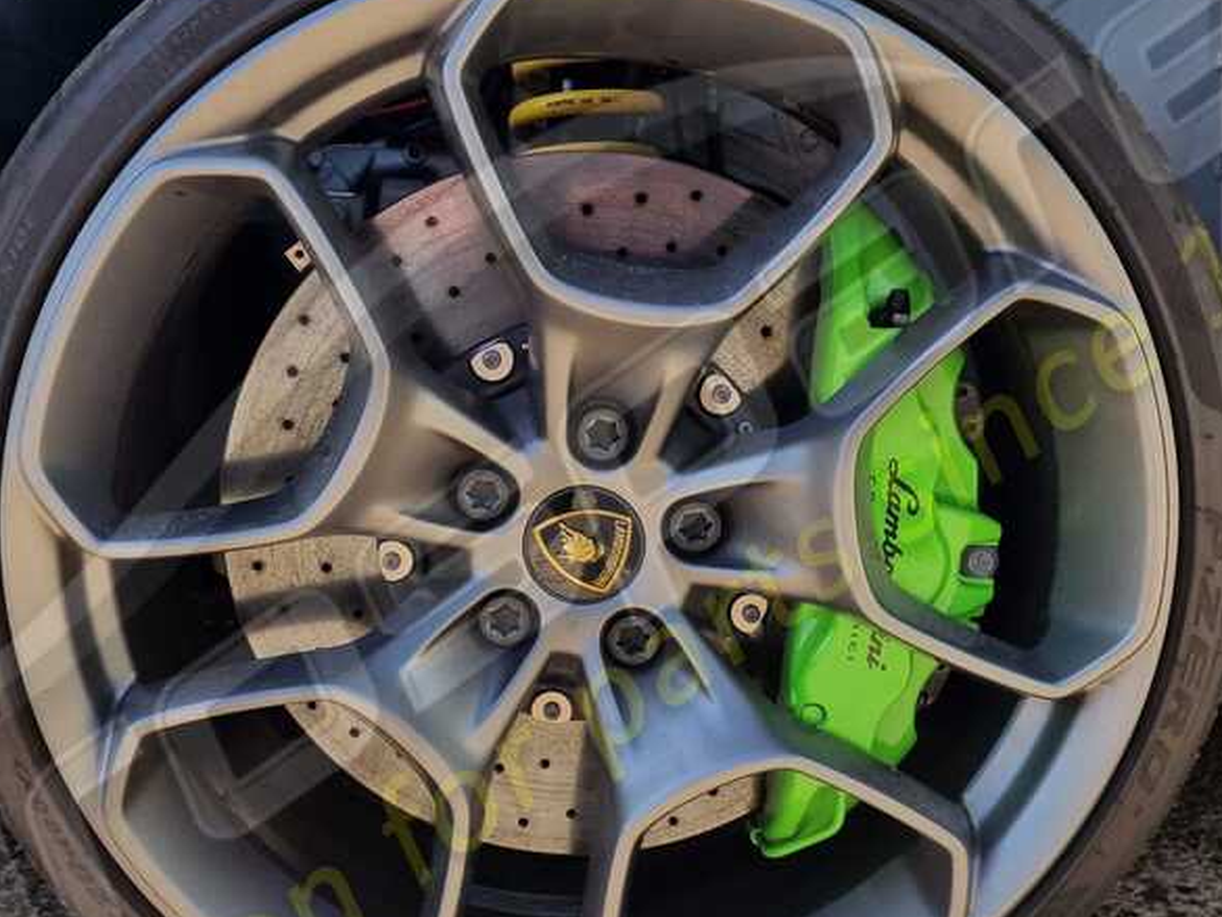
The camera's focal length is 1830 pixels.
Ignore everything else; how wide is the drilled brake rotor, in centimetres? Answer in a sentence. The drilled brake rotor is approximately 34.2 cm in width.
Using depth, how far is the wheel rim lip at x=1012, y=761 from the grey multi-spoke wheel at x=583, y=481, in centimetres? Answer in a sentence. The 3D distance between the wheel rim lip at x=1012, y=761 and the grey multi-spoke wheel at x=583, y=481 comes to 26.1 cm.
